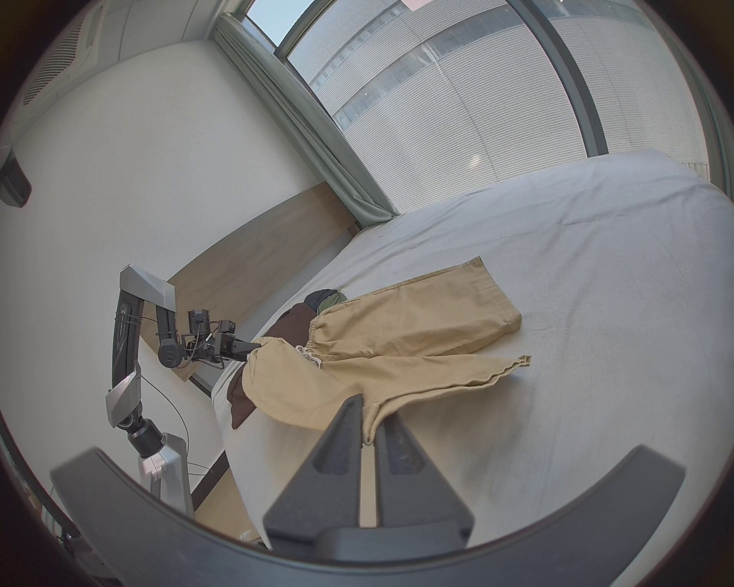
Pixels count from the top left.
**Question:** Answer this for the image: the point at (390, 132) closer to the camera than the point at (229, 304)?
(1) No
(2) Yes
**Answer:** 1

**Question:** Give the depth of the point at (262, 126) relative to the camera.
(1) 323.0cm
(2) 58.6cm
(3) 103.5cm
(4) 182.8cm
**Answer:** 3

**Question:** Straight-line distance, the point at (262, 126) to the point at (453, 235)?
(1) 148.2cm
(2) 309.4cm
(3) 646.2cm
(4) 71.0cm
**Answer:** 1

**Question:** Now find how far the point at (229, 304) is from the point at (390, 132).
(1) 392.1cm
(2) 192.6cm
(3) 134.9cm
(4) 274.8cm
**Answer:** 3

**Question:** closer to camera: the point at (374, 231) or the point at (419, 328)?
(1) the point at (419, 328)
(2) the point at (374, 231)
**Answer:** 1

